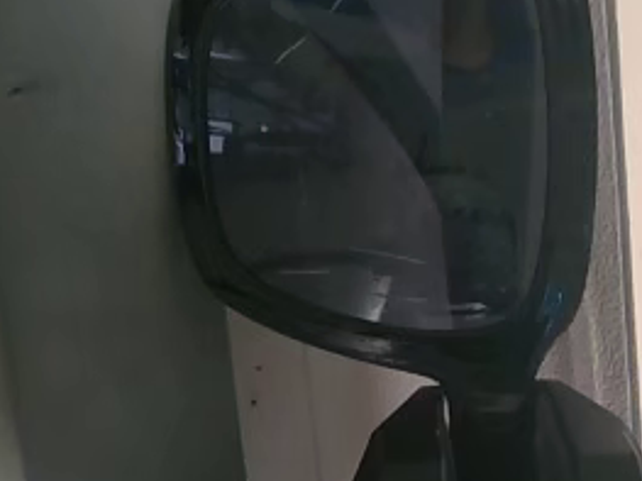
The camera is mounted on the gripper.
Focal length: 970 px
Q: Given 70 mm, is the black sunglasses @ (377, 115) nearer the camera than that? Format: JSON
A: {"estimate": false}
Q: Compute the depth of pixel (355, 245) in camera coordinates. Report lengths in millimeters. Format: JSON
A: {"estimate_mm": 128}
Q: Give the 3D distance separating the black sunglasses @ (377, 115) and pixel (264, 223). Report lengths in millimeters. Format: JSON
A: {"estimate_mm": 20}
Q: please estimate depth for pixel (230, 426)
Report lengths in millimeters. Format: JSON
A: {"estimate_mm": 141}
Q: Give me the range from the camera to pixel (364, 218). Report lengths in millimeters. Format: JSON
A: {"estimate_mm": 128}
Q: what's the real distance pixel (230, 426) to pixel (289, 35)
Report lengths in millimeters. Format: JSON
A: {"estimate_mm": 55}
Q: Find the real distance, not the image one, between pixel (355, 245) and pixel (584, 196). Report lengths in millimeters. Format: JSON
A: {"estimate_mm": 30}
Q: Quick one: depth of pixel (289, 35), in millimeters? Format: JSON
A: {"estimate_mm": 129}
